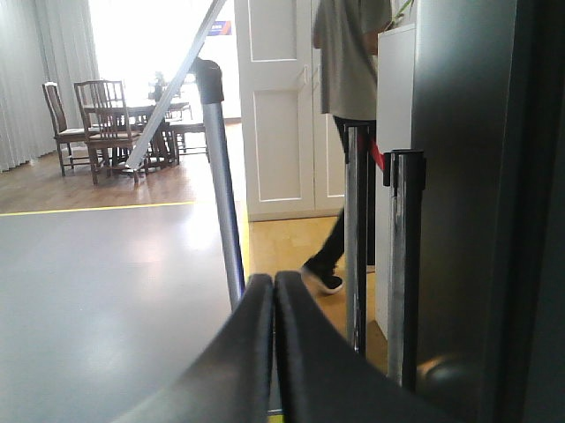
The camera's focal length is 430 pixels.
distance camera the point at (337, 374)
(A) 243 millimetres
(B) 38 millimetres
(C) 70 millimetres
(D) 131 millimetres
C
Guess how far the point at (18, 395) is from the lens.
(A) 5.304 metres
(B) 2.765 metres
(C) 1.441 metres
C
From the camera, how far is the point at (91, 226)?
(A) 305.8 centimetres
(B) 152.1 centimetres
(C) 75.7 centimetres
A
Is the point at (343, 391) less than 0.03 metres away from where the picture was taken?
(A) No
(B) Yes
A
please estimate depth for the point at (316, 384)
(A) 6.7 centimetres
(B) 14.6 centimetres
A
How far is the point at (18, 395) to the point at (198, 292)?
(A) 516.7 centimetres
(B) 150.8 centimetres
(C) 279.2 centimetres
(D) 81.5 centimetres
D
